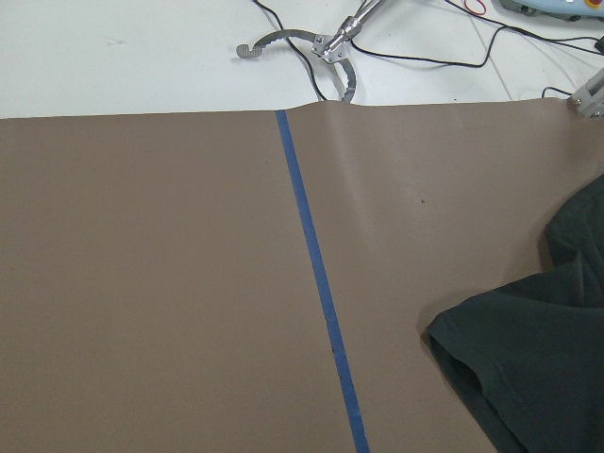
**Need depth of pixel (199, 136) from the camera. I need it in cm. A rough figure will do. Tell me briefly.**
The depth is 40 cm.

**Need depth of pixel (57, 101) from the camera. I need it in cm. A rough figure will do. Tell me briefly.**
The depth is 50 cm.

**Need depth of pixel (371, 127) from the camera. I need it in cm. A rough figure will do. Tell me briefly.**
The depth is 45 cm.

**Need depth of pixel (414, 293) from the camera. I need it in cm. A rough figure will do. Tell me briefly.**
The depth is 39 cm.

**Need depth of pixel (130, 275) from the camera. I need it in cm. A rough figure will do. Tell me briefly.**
The depth is 34 cm.

